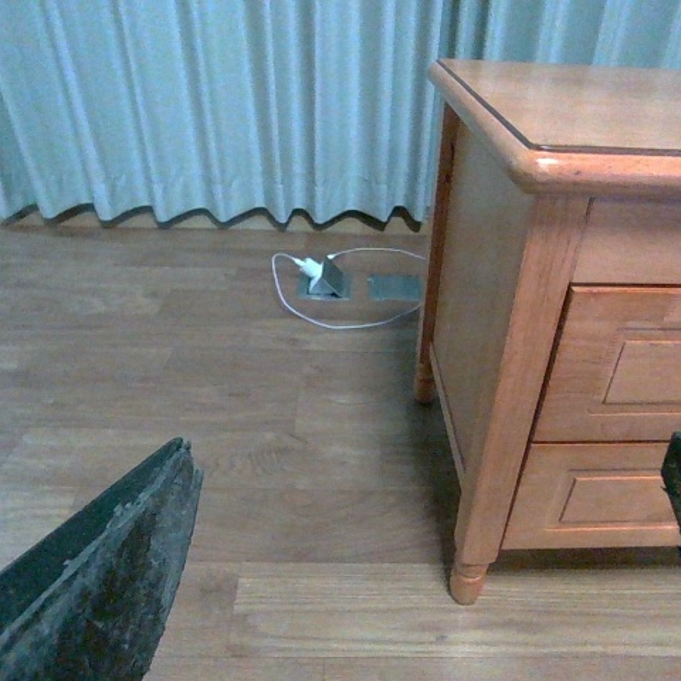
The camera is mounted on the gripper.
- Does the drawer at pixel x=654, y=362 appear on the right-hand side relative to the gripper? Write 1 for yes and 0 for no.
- 1
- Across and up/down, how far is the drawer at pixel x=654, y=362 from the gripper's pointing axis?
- right: 21.4 centimeters and down: 16.2 centimeters
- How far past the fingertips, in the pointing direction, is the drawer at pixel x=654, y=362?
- 29.5 centimeters
